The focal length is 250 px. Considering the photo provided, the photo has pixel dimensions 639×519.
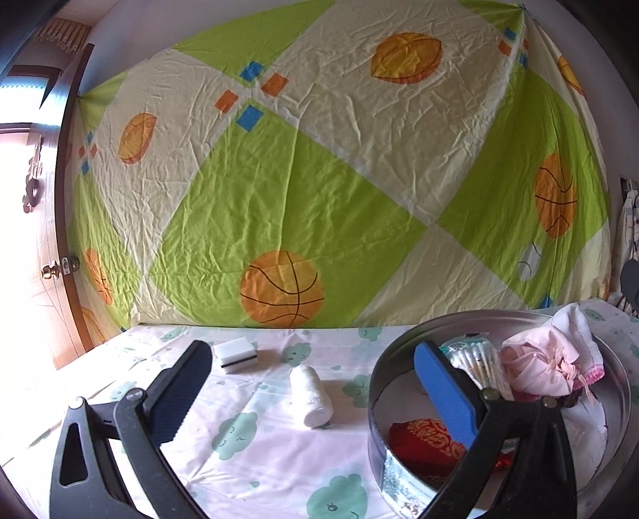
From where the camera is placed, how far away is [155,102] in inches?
13.70

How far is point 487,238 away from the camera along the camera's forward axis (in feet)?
1.09

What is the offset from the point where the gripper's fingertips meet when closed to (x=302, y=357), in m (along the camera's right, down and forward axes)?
(-0.014, 0.091, 0.221)

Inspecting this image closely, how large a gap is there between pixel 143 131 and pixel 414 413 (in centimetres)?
66.5

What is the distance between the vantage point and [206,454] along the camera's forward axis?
170mm

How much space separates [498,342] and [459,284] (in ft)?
0.45

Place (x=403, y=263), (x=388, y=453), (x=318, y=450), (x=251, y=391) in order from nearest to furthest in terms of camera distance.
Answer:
(x=388, y=453)
(x=318, y=450)
(x=251, y=391)
(x=403, y=263)

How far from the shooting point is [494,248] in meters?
0.33

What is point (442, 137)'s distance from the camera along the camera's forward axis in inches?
11.37

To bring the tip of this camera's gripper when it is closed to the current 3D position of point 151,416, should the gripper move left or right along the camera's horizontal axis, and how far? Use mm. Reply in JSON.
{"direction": "left", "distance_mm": 52}

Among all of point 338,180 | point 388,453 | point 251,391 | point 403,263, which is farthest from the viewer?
point 403,263

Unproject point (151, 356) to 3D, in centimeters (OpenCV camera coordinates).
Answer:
(-30.2, 15.7, 36.8)

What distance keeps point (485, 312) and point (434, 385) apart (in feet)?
0.79

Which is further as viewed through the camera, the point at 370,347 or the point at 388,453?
the point at 370,347

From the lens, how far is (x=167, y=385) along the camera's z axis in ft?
0.23

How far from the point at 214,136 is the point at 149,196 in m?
0.19

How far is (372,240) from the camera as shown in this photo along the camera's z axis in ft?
1.16

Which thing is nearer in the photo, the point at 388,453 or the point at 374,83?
the point at 388,453

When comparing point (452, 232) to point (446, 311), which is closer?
point (452, 232)

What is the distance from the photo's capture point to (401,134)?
11.79 inches

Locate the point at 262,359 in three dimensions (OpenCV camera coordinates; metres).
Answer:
(-0.077, 0.132, 0.354)

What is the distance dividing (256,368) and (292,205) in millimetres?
245

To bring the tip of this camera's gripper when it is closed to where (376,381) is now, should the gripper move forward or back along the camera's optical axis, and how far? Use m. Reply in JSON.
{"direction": "forward", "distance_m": 0.060}

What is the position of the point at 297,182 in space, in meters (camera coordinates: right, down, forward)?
(-0.022, -0.134, 0.345)

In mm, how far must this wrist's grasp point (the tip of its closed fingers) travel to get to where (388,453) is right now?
83

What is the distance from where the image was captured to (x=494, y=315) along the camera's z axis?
249 mm

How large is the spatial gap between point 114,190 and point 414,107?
0.64 meters
